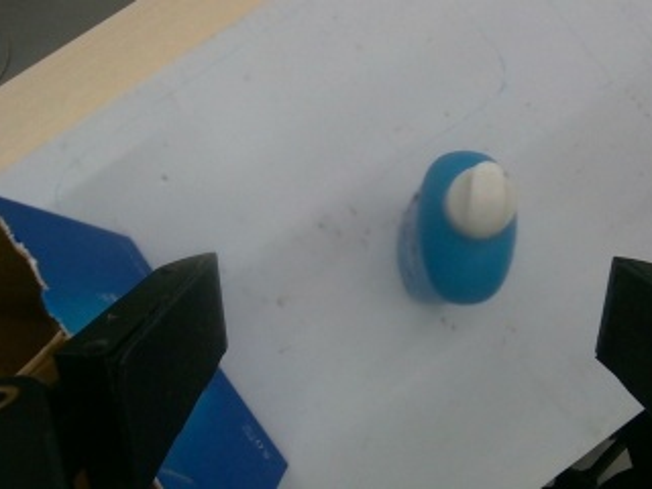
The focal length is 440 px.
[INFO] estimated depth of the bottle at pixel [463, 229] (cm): 20
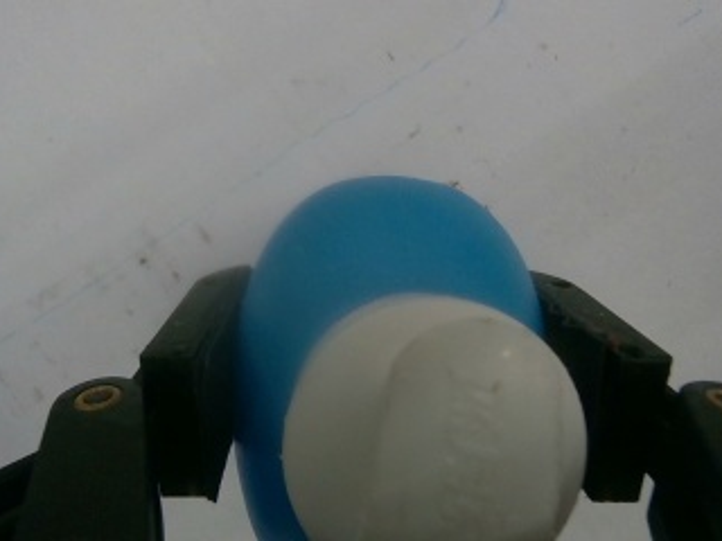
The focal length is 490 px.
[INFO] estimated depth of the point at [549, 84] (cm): 25
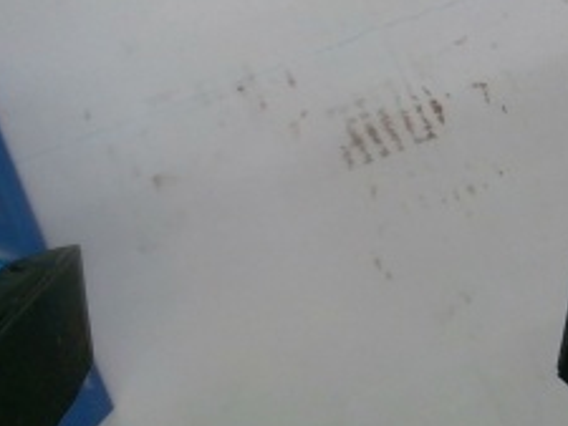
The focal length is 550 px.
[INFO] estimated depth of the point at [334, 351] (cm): 33
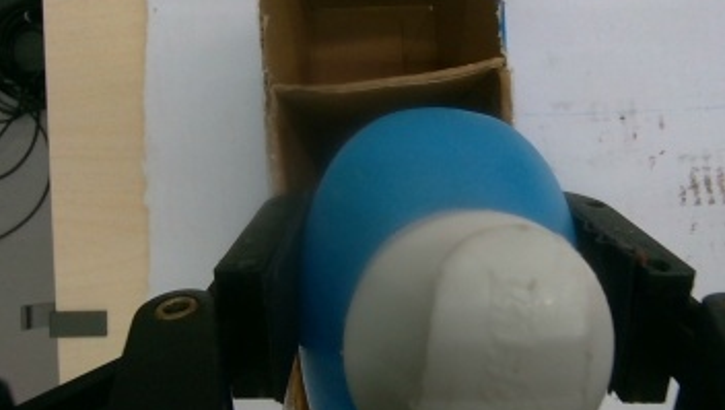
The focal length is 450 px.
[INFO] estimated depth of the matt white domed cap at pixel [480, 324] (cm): 5
